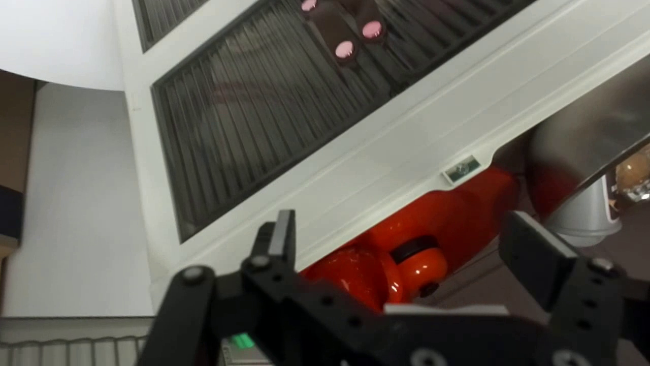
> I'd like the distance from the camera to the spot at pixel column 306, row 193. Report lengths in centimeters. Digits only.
25.5
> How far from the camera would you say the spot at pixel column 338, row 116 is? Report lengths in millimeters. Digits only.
270
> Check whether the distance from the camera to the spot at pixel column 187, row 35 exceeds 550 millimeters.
no
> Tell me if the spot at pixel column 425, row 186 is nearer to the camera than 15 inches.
yes
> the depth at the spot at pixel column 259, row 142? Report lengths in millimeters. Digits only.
297
